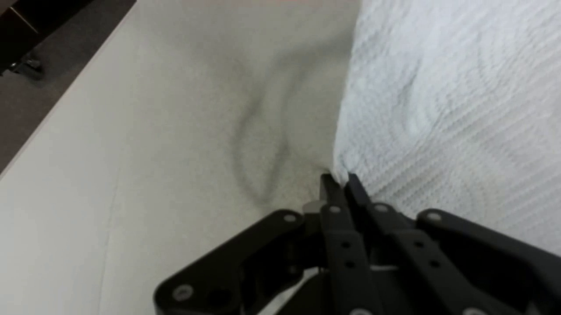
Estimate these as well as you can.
depth of the point at (x=91, y=100)
around 0.21m
depth of the point at (x=95, y=24)
around 0.89m
depth of the point at (x=28, y=206)
around 0.21m
